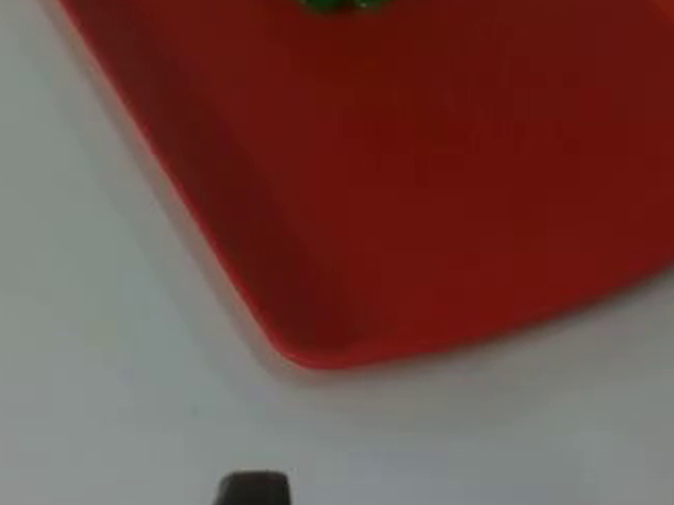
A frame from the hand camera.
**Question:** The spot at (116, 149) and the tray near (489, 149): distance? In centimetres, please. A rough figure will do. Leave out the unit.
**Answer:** 16

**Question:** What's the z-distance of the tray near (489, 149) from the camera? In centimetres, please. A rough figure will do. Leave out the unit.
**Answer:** 53

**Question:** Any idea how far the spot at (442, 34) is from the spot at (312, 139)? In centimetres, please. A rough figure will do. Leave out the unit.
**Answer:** 9

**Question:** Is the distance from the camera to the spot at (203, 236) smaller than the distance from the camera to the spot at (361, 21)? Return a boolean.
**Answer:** True

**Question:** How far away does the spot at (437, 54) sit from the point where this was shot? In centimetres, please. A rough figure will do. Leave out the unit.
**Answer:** 56

